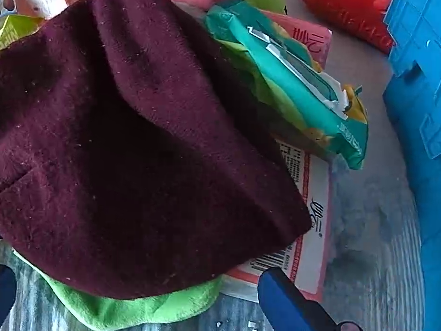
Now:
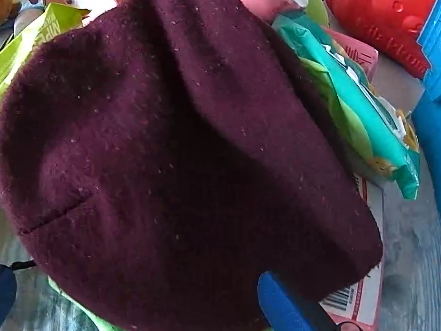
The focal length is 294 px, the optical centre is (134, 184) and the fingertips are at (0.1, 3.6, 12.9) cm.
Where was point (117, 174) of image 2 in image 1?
[49, 150]
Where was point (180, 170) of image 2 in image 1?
[99, 144]
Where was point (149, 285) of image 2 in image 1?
[83, 243]
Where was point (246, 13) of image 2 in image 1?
[164, 7]
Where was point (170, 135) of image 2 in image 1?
[91, 117]
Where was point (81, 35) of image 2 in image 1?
[29, 40]
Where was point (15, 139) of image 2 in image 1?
out of view
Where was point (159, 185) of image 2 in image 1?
[79, 156]
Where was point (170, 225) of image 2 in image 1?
[88, 189]
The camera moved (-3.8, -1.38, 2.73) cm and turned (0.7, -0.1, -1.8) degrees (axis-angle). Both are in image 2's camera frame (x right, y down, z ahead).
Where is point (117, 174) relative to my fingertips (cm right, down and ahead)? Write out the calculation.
Match in image 1: (49, 150)
Lens distortion: small
With the camera's turn undone = (49, 150) rotated by (-0.7, 0.1, 1.8) degrees = (51, 151)
Disparity in x = 51 - 117 = -66 px
Pixels from centre = 51 - 134 = -83 px
Depth = (focal length · move right - pixels from centre · move ahead) / disparity = (294 · (-3.8) - (-83) · 2.73) / (-66) = (-1117.2 - (-226.59)) / (-66) = -890.61 / (-66) = 13.5 cm
Right of the camera = (x - centre x) · depth / focal length = (117 - 134) · 13.5 / 294 = -0.8 cm
Down from the camera = (y - centre y) · depth / focal length = (174 - 184) · 13.5 / 294 = -0.5 cm
From the fingertips = (right, down, depth) - fingertips = (-0.8, -0.5, 13.5) - (0.1, 3.6, 12.9) = (-0.9, -4.1, 0.6) cm
Between the fingers? no
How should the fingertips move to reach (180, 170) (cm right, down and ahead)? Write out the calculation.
Match in image 1: (99, 144)
Lens distortion: small
With the camera's turn undone = (99, 144) rotated by (-0.7, 0.1, 1.8) degrees = (101, 147)
Disparity in x = 101 - 180 = -79 px
Pixels from centre = 101 - 134 = -33 px
Depth = (focal length · move right - pixels from centre · move ahead) / disparity = (294 · (-3.8) - (-33) · 2.73) / (-79) = (-1117.2 - (-90.09)) / (-79) = -1027.11 / (-79) = 13.0 cm
Right of the camera = (x - centre x) · depth / focal length = (180 - 134) · 13.0 / 294 = 2.0 cm
Down from the camera = (y - centre y) · depth / focal length = (170 - 184) · 13.0 / 294 = -0.6 cm
From the fingertips = (right, down, depth) - fingertips = (2.0, -0.6, 13.0) - (0.1, 3.6, 12.9) = (1.9, -4.2, 0.1) cm
Between the fingers? no
